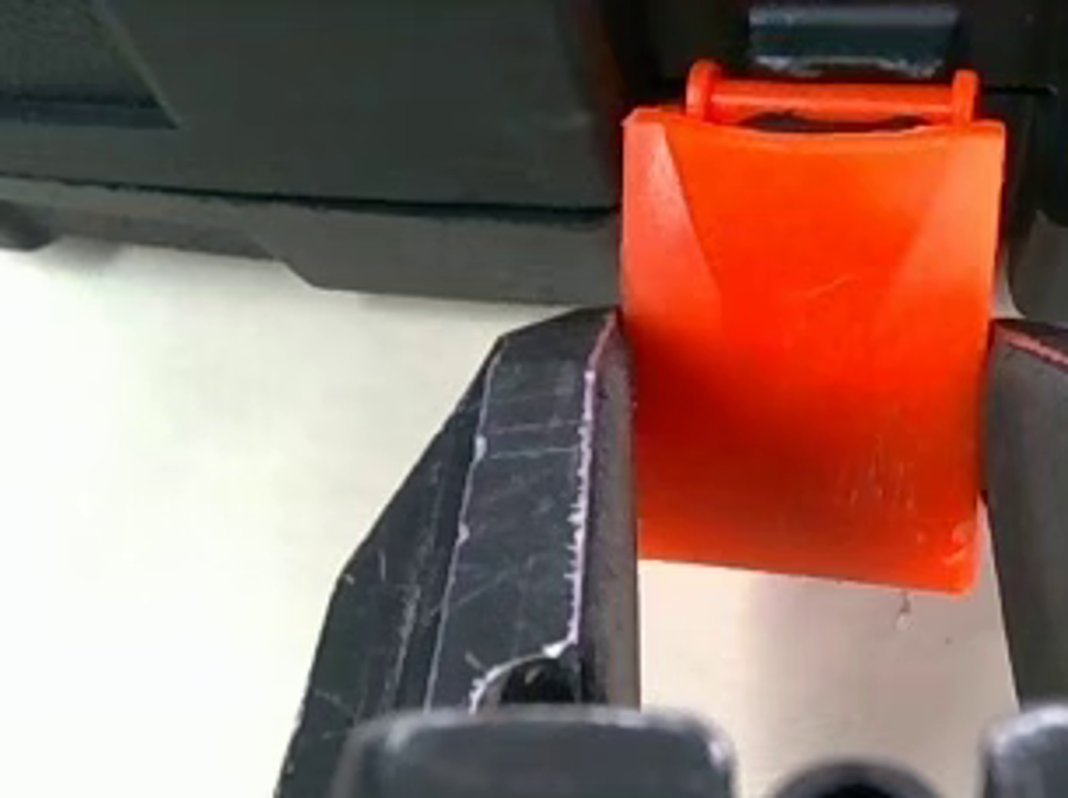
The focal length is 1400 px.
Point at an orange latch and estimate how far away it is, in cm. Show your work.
Position in the image: (810, 327)
Edges: (798, 577), (818, 77)
Size in pixels = sqrt((818 - 798)**2 + (577 - 77)**2) = 500 px
Real size ~ 3.8 cm
Distance from the camera = focal length * real size / size in pixels = 1400 * 3.8 / 500 = 10.6 cm
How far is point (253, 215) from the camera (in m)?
0.13
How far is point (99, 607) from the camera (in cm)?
13.9
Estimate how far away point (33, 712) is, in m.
0.13
